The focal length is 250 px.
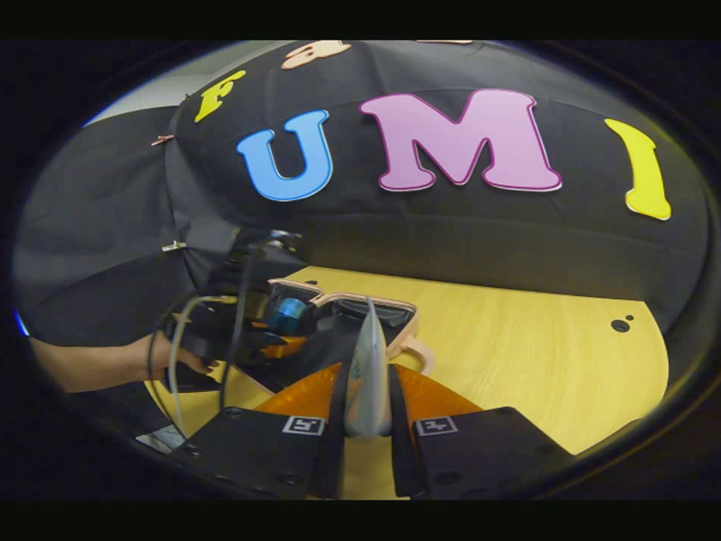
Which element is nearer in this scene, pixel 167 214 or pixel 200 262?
pixel 167 214

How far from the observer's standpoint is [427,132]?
383mm

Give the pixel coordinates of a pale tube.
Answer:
(369, 353)

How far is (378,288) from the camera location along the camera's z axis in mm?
645

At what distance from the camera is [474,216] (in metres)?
0.437

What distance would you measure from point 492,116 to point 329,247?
0.572m

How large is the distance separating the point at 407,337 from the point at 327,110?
593 millimetres

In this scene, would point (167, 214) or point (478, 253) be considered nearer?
point (478, 253)

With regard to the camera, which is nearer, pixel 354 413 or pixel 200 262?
pixel 354 413

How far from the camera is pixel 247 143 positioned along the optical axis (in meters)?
0.549

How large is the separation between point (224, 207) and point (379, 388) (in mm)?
785

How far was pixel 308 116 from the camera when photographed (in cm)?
47.7

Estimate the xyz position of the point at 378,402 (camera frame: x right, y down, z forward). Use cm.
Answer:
(0.7, 6.2, 8.5)

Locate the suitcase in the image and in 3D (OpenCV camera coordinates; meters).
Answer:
(402, 307), at (0.077, 0.078, 0.431)

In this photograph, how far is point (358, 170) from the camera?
0.503 meters

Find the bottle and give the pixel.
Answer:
(289, 315)

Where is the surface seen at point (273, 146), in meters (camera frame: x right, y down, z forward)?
(-0.247, -0.396, 0.558)

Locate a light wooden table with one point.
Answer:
(522, 353)

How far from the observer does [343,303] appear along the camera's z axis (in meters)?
0.510

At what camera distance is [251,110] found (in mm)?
491

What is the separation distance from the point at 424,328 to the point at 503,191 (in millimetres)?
347
